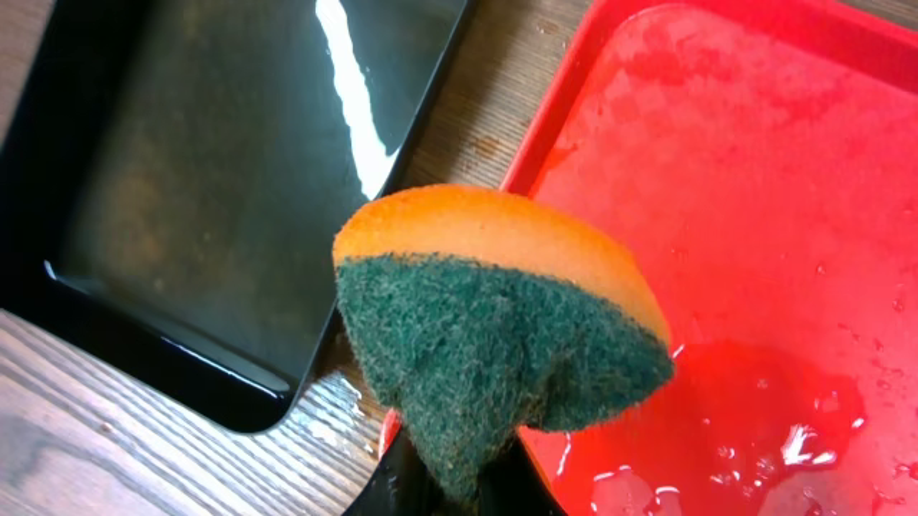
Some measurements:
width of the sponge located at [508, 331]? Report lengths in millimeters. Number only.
45
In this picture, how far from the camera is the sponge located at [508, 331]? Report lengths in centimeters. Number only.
6.5
